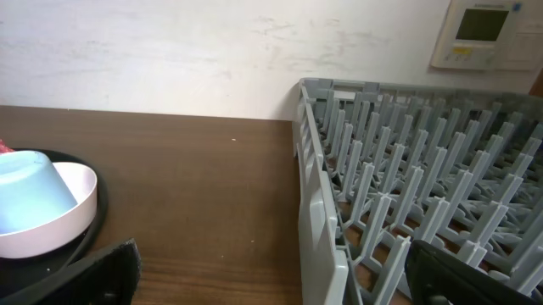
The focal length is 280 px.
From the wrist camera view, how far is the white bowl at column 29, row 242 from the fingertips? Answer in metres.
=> About 0.287 m
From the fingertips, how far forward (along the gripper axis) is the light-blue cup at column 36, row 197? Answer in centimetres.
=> About 14.9 cm
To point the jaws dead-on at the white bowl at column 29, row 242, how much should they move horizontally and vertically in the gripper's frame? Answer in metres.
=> 0.229 m to the left / 0.116 m down
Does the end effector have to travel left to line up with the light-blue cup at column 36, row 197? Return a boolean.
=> True
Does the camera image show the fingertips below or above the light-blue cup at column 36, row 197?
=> Below
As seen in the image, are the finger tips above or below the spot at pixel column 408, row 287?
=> Above
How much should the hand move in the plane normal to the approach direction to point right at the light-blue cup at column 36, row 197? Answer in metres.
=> 0.226 m to the left / 0.080 m down
